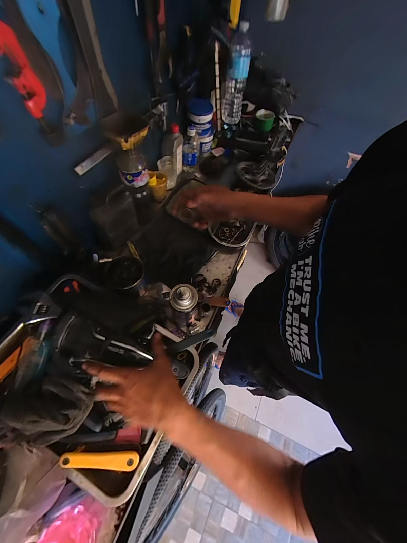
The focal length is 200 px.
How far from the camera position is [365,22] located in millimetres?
794

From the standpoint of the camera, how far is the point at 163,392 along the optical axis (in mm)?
301

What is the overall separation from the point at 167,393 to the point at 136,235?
519 mm

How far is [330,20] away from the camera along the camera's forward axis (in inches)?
29.57

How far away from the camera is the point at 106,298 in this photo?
0.467m

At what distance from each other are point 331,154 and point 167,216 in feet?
3.669

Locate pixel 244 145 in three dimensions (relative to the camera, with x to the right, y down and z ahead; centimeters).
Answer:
(18.7, -57.3, 91.4)

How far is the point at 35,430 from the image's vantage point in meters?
0.340

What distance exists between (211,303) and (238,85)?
971 mm

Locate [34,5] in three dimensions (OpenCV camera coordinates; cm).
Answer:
(-25.2, -39.6, 30.0)

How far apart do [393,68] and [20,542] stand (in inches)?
74.43

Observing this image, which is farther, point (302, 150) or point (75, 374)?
point (302, 150)

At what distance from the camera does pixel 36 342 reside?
41.6 cm

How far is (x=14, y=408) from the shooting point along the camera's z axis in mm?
347

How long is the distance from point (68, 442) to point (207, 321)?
375mm

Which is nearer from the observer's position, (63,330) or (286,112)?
(63,330)

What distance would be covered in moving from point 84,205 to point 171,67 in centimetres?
52.9

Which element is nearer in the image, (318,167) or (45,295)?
(45,295)

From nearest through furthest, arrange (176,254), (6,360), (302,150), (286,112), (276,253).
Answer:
(6,360)
(176,254)
(286,112)
(302,150)
(276,253)

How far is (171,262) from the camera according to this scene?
2.147 feet

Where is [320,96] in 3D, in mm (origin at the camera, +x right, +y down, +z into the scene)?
(581, -873, 1005)

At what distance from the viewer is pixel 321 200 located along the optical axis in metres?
0.437

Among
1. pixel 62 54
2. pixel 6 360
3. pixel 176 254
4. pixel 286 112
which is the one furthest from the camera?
pixel 286 112
